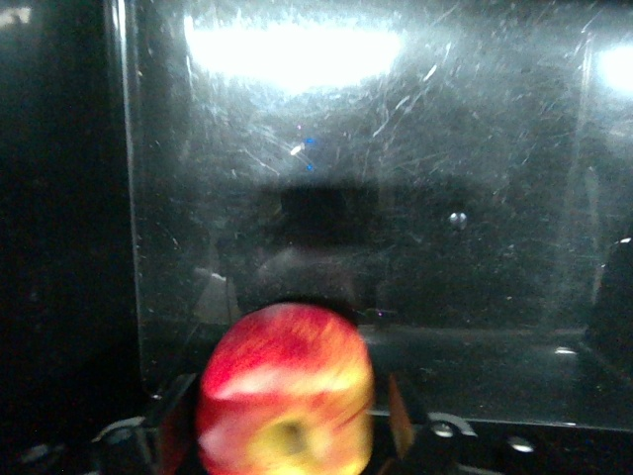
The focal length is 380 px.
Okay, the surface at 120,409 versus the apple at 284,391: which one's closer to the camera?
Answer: the apple at 284,391
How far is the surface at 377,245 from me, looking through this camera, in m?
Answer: around 0.181 meters
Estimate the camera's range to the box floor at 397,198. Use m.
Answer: around 0.175 meters
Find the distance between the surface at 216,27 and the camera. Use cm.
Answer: around 15.4 centimeters
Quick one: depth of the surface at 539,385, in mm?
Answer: around 203 millimeters
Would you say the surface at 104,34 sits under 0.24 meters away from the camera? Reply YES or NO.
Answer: YES
